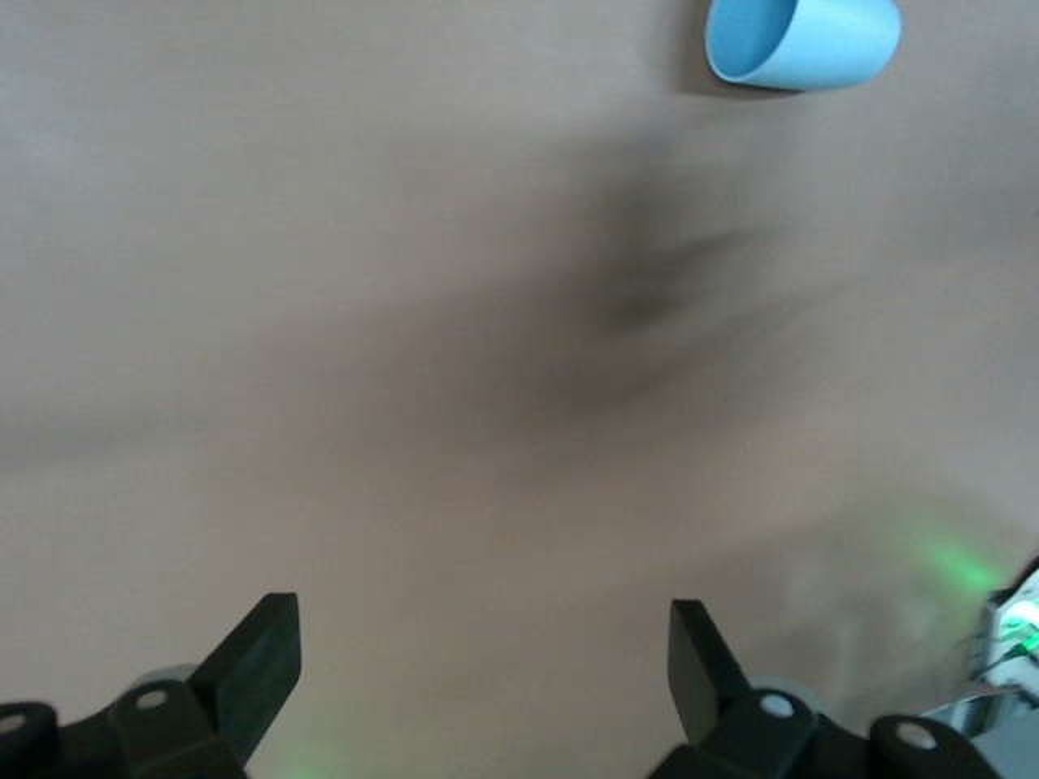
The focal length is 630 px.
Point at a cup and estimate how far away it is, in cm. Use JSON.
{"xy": [802, 41], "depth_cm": 38.3}
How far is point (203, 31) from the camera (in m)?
0.334
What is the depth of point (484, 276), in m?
0.436
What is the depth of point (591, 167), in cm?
43.0
